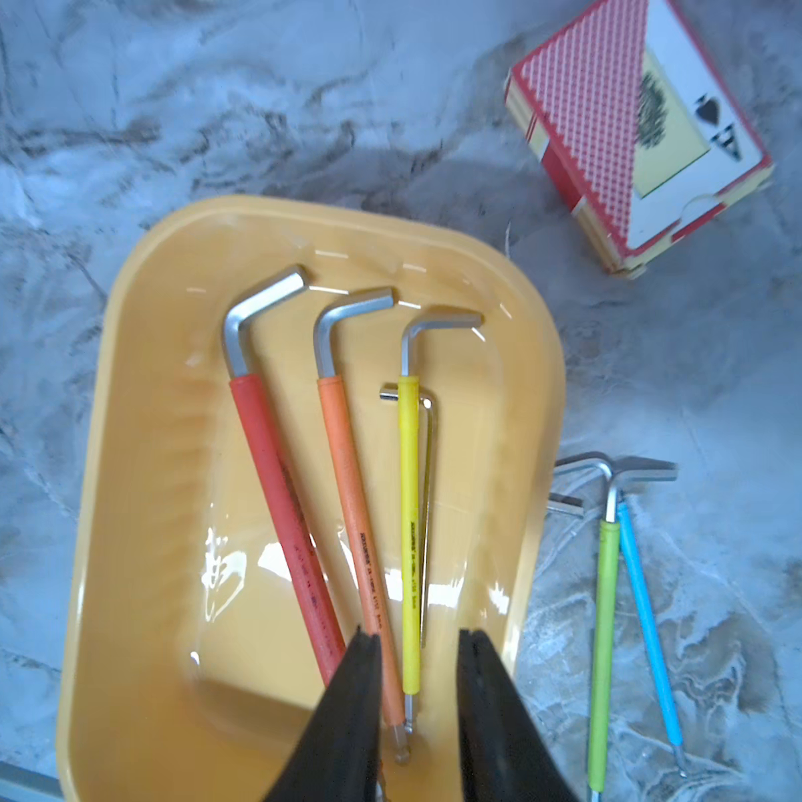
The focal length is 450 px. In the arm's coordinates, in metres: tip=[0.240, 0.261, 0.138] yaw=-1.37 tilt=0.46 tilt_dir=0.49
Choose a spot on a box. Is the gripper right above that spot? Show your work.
Box: at (641, 138)
Spot straight below the gripper: (460, 504)
Offset right in the image ≈ 0.074 m
Offset up in the image ≈ 0.146 m
Image right, in the arm's axes = (cos(yaw), sin(yaw)) = (cos(-1.37), sin(-1.37)) = (0.199, -0.980)
Image up, in the arm's axes = (-sin(yaw), cos(yaw)) = (0.980, 0.199)
Move = offset right × image right + offset up × image up = 0.074 × (0.199, -0.980) + 0.146 × (0.980, 0.199) = (0.158, -0.043) m
Target = tip + move = (0.240, 0.261) + (0.158, -0.043) = (0.398, 0.218) m
Length of the move = √(0.158² + (-0.043)²) = 0.164 m
Lined up (within 0.02 m)? 0.164 ≥ 0.02, so no
